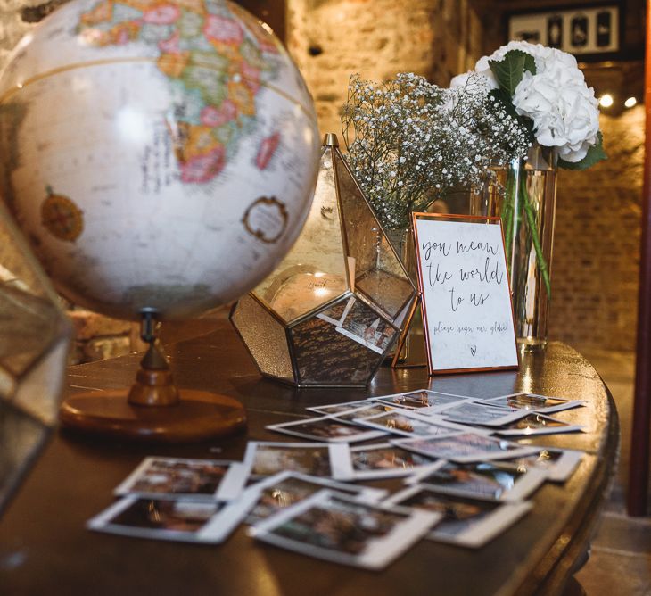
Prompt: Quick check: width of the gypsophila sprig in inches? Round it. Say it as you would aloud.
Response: eight inches

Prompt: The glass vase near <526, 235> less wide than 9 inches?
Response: yes

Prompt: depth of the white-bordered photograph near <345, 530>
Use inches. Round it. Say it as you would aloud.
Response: twenty-seven inches

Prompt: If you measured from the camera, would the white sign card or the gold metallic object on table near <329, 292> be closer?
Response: the gold metallic object on table

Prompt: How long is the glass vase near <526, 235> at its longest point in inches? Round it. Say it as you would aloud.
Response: ten inches

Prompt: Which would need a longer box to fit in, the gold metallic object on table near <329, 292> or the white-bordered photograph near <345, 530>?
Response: the gold metallic object on table

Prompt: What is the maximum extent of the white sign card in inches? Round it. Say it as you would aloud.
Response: seven inches

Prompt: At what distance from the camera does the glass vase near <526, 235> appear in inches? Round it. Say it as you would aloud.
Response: fifty-three inches

